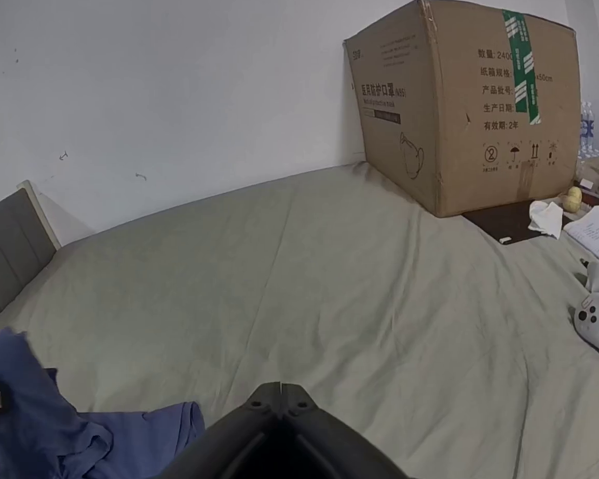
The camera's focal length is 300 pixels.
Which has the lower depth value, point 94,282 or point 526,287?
point 526,287
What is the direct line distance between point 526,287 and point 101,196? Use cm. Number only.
147.2
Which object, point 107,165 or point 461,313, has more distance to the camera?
point 107,165
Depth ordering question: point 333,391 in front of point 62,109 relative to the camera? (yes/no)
Yes
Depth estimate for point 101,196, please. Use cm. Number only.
111.5
